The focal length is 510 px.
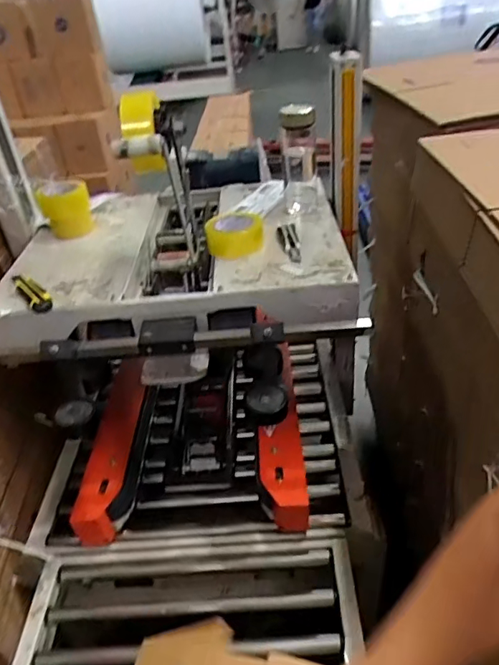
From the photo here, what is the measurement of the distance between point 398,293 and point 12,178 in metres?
0.922

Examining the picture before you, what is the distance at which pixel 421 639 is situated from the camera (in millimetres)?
398

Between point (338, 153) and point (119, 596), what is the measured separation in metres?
0.964

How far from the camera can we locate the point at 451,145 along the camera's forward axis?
86.3 cm

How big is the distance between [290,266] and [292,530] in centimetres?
51.0

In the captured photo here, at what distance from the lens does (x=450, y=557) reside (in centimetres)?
39.5

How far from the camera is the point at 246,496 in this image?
3.560 feet

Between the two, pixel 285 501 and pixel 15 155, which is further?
pixel 15 155

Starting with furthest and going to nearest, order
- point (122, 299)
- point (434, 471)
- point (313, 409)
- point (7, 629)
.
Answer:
point (313, 409)
point (434, 471)
point (7, 629)
point (122, 299)

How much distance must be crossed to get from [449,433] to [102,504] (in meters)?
0.700

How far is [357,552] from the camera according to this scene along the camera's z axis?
3.321ft

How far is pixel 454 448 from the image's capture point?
1.018m

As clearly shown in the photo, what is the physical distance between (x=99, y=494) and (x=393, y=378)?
82.7 cm

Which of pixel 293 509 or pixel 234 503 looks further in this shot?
pixel 234 503

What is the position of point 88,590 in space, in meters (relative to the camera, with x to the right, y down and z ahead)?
(-0.306, 0.491, 0.975)

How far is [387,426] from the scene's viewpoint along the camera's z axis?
1.536 m

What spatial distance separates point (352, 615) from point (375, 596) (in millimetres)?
194

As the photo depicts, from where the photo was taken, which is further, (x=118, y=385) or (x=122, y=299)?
(x=118, y=385)

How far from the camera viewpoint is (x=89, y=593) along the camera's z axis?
38.25 inches

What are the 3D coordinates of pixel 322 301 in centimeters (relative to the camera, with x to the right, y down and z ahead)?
(12.7, -5.4, 88.7)

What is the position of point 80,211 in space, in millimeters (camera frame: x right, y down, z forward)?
(-363, -260, 1103)

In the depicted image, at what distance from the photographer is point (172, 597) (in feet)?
3.166

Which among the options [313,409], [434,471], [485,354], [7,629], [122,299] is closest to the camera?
[485,354]
